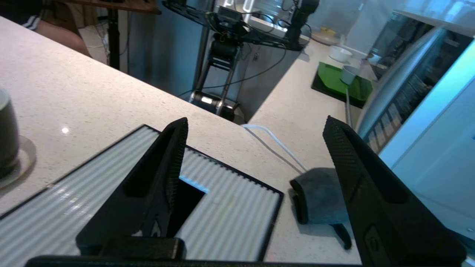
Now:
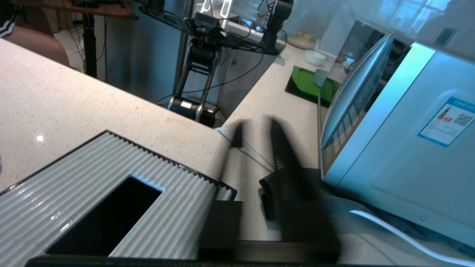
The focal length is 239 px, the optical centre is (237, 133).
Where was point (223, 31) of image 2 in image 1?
[246, 26]
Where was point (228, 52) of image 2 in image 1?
[250, 47]
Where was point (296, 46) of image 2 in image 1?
[320, 42]
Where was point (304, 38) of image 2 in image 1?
[328, 33]
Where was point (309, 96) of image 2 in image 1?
[336, 94]
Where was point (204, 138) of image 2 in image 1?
[231, 135]
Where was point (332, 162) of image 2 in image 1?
hidden
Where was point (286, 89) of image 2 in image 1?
[312, 86]
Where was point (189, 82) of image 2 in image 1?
[209, 77]
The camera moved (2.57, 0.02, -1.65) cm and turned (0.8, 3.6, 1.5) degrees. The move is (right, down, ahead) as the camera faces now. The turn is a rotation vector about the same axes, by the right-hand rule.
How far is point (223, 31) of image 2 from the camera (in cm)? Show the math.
In image 1: (246, 26)
Lens distortion: small
Corrected for the turn = (246, 26) rotated by (-0.8, -3.6, -1.5) degrees = (228, 30)
Shift in x = 228 − 223 = 5 px, too small to triangulate
Estimated depth ≈ 116.7 cm
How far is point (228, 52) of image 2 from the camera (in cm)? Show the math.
In image 1: (250, 47)
Lens distortion: small
Corrected for the turn = (250, 47) rotated by (-0.8, -3.6, -1.5) degrees = (233, 51)
Shift in x = 233 − 228 = 5 px, too small to triangulate
Estimated depth ≈ 141.7 cm
